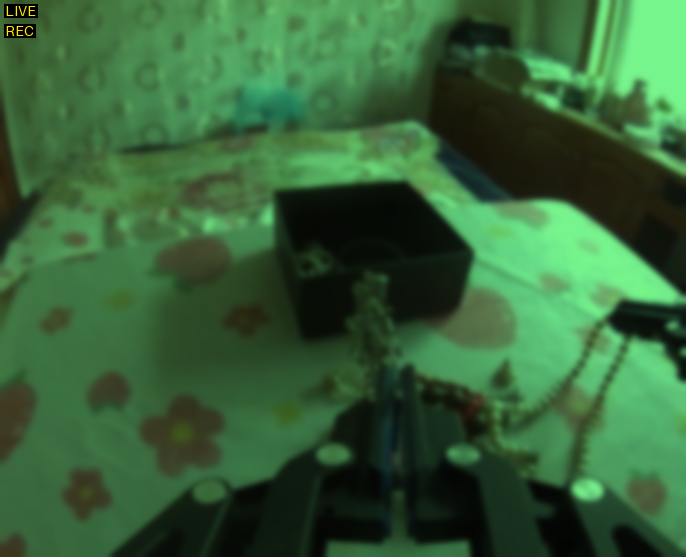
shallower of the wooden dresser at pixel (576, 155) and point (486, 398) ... point (486, 398)
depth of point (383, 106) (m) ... 2.1
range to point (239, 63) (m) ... 1.8
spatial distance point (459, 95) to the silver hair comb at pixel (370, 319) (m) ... 2.2
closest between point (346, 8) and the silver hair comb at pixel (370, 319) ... silver hair comb at pixel (370, 319)
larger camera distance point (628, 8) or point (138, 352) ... point (628, 8)
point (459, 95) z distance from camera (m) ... 2.0
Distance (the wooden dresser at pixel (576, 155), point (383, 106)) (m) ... 1.2
